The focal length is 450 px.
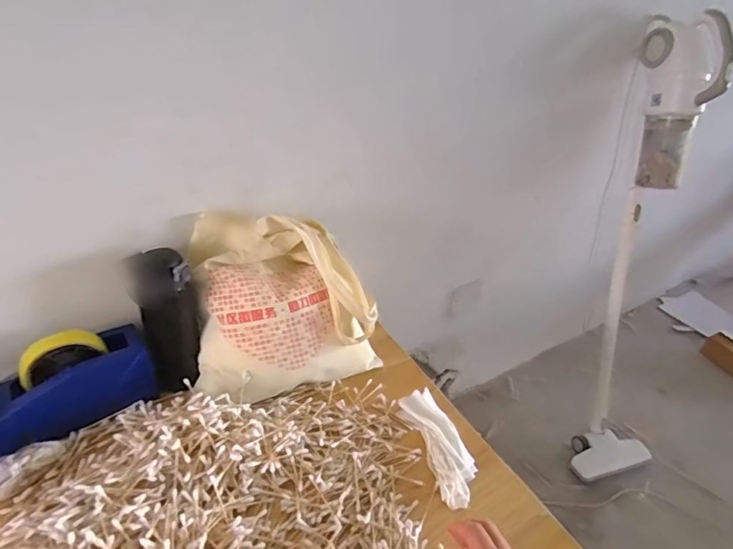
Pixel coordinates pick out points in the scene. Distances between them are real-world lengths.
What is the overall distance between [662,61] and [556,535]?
0.860 metres

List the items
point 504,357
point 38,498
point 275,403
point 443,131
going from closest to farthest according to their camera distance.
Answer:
1. point 38,498
2. point 275,403
3. point 443,131
4. point 504,357

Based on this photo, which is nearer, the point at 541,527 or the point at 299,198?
the point at 541,527

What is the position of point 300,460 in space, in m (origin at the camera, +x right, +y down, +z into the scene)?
(-0.084, 0.240, 0.590)

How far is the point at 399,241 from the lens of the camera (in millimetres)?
1240

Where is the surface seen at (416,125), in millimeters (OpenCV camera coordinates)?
(129, -379, 1139)

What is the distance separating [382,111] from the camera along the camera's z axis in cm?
116.6

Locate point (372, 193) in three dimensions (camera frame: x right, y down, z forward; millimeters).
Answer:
(19, -220, 1219)

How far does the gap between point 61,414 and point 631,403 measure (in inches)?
59.51

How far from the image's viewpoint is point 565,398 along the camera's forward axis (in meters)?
1.253

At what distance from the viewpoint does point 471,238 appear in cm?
117.2

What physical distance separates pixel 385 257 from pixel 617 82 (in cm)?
68.1

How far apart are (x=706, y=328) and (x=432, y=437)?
5.544ft

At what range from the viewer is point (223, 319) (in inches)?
24.63

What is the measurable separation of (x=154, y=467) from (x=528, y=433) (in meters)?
1.079

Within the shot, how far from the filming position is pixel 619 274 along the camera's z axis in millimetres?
1097

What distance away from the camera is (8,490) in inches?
20.45

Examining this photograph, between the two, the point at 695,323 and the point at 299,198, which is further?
the point at 695,323

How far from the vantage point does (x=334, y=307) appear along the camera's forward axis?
0.672 m

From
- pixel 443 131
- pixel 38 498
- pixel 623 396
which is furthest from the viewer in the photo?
pixel 623 396

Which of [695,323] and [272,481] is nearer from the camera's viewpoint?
[272,481]

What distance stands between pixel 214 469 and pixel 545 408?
1.032m

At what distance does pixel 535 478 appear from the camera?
1175 millimetres
